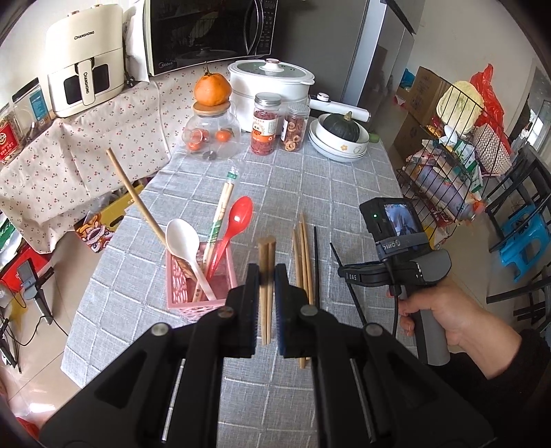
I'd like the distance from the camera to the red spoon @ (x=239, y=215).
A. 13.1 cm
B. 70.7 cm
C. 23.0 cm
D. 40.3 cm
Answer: C.
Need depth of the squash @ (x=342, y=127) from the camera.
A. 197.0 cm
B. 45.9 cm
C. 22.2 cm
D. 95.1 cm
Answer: B.
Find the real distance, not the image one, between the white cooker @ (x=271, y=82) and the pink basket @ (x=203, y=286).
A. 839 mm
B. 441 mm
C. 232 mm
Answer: B.
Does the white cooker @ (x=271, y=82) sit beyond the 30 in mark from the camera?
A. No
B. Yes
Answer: A.
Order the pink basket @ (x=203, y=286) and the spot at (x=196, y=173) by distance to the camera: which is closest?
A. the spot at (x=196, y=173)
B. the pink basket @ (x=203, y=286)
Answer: B.
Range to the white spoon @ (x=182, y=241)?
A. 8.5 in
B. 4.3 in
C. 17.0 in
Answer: A.
